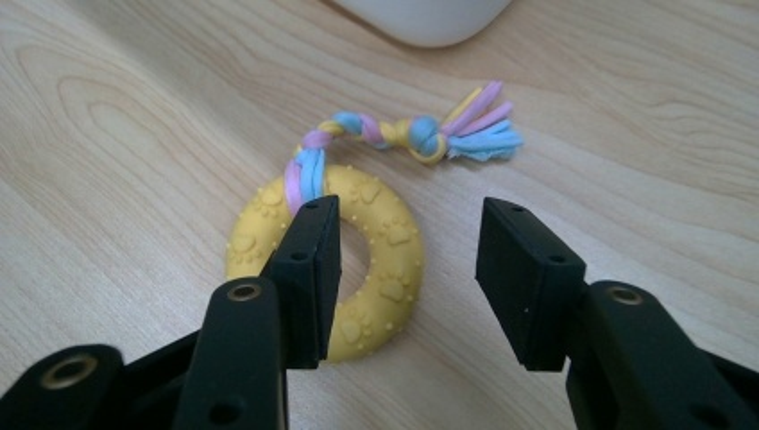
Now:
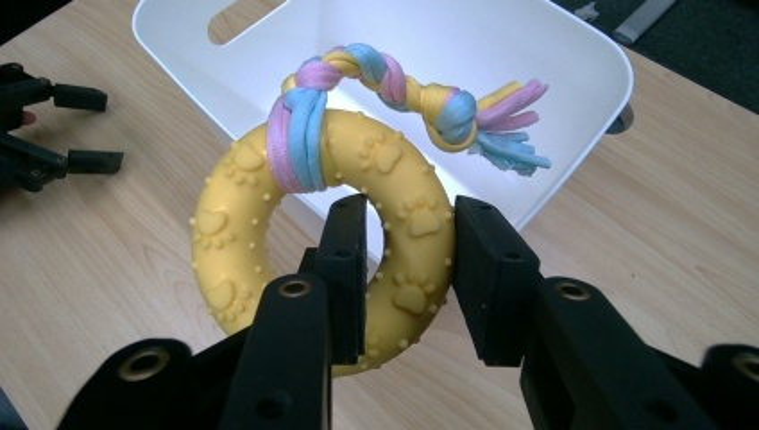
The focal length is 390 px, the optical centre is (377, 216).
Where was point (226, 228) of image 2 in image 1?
moved
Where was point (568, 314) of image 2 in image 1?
on the gripper
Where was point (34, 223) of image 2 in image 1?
out of view
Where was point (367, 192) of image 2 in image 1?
moved
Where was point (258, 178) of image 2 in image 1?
moved
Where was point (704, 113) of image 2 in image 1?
out of view
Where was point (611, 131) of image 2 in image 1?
out of view
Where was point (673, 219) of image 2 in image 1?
out of view
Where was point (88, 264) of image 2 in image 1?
out of view
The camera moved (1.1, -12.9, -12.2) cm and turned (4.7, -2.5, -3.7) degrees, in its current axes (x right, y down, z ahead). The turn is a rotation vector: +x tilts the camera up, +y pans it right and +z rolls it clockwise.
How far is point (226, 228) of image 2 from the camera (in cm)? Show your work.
Same point in image 1: it moved, so can't triangulate
Depth by eye ≈ 9.6 cm
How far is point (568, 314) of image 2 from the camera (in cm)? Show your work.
Same point in image 1: it moves with the camera, so can't triangulate
Depth by eye ≈ 6.5 cm
